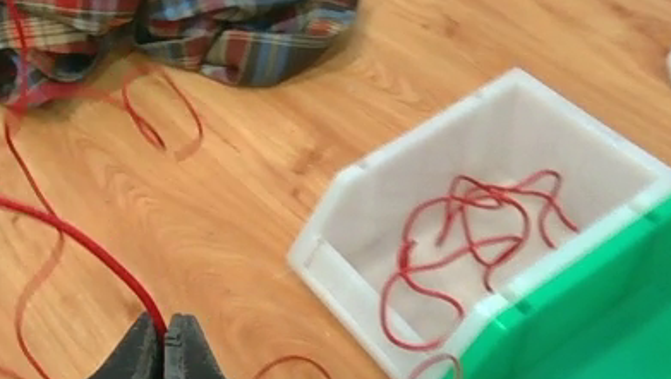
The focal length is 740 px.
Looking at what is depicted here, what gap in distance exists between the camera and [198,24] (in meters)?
0.598

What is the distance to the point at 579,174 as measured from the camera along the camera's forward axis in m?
0.472

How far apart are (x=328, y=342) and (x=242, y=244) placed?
0.094m

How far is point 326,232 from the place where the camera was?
0.446m

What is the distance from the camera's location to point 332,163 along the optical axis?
54.5 cm

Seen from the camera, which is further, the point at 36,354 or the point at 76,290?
the point at 76,290

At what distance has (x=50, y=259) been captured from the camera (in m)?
0.491

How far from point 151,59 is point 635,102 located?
1.231 ft

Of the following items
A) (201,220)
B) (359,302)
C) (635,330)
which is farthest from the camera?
(201,220)

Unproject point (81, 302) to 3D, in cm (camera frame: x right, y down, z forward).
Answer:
(-16.9, 7.5, 46.9)

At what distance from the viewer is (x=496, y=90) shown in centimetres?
47.7

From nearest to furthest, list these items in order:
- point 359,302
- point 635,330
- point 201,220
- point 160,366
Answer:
point 160,366 → point 359,302 → point 635,330 → point 201,220

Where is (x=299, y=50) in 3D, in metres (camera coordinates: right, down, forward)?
(-0.030, -0.107, 0.581)

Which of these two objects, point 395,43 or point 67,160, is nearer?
point 67,160

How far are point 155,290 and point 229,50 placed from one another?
0.211 meters

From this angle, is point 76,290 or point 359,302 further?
point 76,290

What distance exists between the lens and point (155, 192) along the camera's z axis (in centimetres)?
53.1

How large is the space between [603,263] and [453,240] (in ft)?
0.386

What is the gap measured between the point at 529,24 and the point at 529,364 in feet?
1.023

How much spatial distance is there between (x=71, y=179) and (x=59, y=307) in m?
0.116

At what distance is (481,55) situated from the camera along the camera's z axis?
2.018ft

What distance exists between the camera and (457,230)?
0.499 metres

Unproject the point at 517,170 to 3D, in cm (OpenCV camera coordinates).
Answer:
(11.5, -1.1, 51.1)
